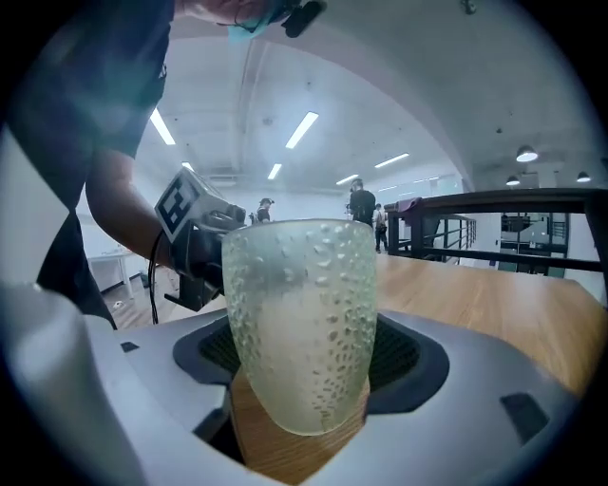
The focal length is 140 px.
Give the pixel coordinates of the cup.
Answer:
[300, 324]

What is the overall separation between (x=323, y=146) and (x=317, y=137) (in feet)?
1.57

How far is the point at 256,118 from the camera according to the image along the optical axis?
8.715 feet

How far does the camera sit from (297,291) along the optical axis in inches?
1.88

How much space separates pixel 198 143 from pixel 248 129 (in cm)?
162.4

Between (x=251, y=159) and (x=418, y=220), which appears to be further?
(x=251, y=159)

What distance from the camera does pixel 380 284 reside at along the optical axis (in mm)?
335

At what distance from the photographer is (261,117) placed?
8.723 feet

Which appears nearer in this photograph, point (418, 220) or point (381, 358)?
point (381, 358)

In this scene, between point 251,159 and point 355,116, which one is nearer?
point 355,116

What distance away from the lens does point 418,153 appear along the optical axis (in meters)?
3.45

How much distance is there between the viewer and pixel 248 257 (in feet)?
0.18

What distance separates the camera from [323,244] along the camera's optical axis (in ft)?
0.17

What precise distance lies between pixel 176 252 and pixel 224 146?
4.90m

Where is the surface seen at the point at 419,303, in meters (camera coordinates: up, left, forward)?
(-0.124, -0.221, 0.218)

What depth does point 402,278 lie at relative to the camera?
0.35 m

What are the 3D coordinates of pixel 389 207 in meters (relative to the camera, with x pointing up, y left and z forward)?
(0.176, -0.475, 0.718)

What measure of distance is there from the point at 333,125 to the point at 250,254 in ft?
14.07
